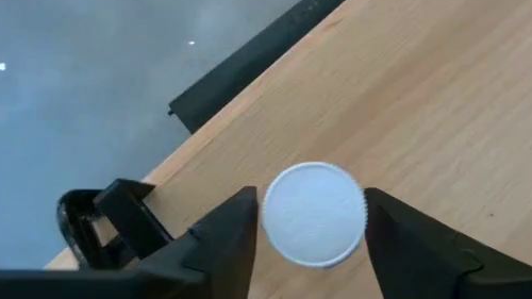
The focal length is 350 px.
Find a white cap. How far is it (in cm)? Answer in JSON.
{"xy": [315, 214], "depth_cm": 8.4}
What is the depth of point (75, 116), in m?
1.049
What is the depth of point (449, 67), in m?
0.155
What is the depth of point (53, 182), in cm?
101.1
